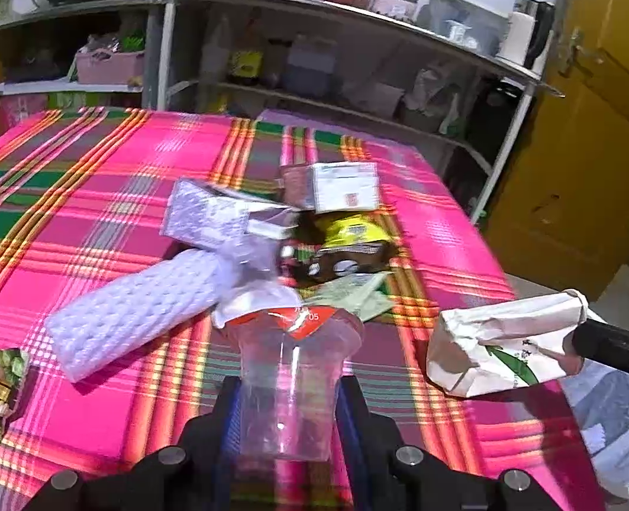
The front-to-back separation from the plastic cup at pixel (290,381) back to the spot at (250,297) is 10 centimetres.
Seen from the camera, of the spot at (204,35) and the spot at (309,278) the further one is the spot at (204,35).
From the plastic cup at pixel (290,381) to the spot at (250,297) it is 10 centimetres.
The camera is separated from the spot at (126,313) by 14 centimetres.
